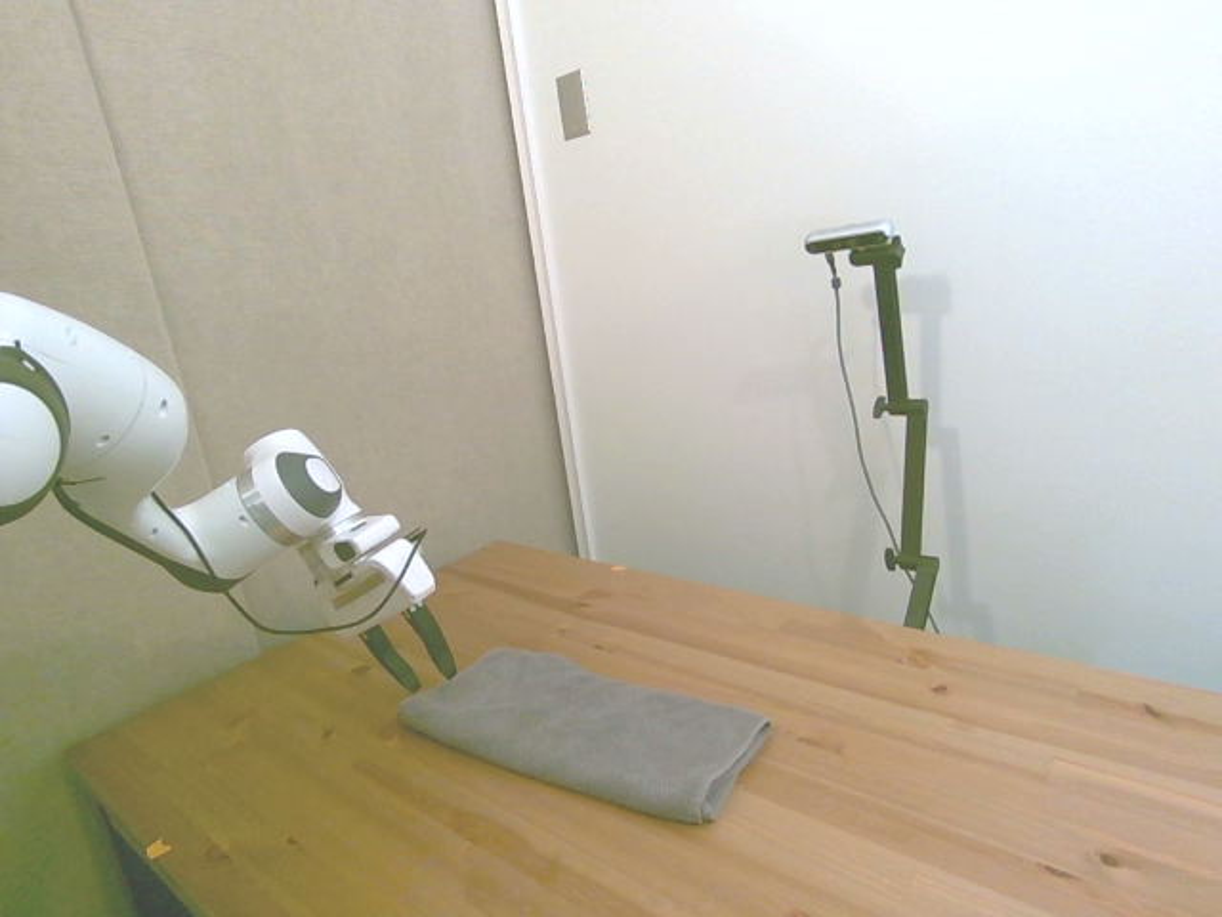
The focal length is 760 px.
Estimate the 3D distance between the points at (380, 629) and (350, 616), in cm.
4.2
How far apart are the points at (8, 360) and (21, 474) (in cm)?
6.9
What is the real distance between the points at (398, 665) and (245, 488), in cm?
30.4
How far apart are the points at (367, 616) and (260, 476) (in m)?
0.23
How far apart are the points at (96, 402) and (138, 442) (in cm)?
4.8
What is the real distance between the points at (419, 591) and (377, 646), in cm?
14.8
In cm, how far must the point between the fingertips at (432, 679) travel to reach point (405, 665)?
4.9
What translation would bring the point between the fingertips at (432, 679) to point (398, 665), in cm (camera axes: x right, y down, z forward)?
-4.8, -1.1, 2.0
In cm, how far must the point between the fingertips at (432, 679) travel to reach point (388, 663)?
6.3
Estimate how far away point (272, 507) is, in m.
0.78
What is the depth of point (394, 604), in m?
0.87
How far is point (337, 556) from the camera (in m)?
0.86
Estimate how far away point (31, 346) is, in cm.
49.9
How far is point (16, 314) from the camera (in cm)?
50.0
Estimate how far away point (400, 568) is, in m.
0.85
